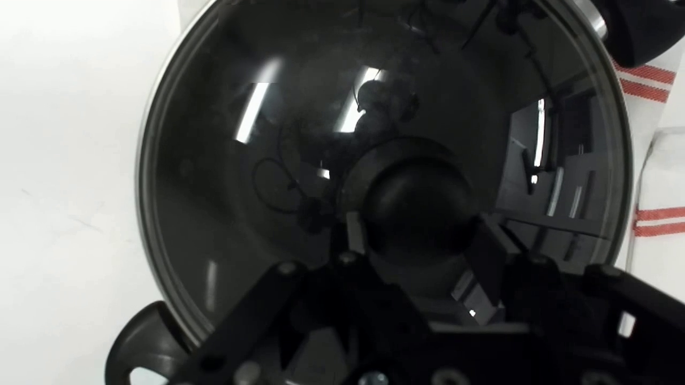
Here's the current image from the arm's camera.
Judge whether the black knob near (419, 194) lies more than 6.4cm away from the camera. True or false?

true

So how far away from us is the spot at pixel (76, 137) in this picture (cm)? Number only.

29.8

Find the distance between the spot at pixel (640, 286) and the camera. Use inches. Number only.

4.4

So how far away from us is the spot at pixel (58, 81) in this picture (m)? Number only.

0.289

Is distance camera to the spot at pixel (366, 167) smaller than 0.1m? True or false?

false

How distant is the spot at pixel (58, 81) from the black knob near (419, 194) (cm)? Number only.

28.6

